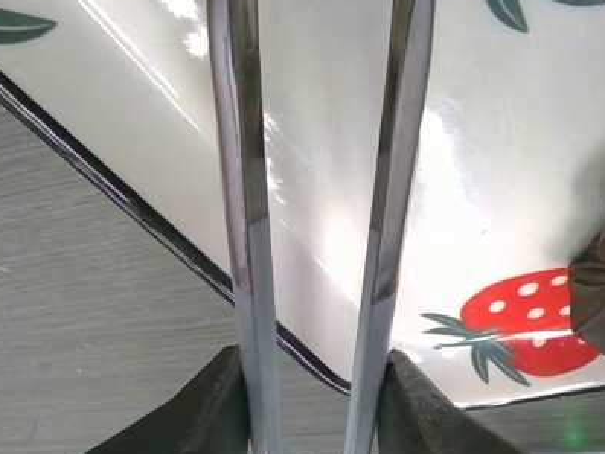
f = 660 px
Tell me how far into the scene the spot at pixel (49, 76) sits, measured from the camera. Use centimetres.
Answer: about 13.6 centimetres
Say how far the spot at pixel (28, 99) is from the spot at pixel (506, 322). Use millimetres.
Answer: about 147 millimetres
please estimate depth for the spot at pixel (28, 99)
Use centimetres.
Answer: about 13.6 centimetres
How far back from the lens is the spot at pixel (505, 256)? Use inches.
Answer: about 7.0 inches
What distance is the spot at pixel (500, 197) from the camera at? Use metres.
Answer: about 0.162 metres
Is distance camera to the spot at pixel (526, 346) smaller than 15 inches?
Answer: yep
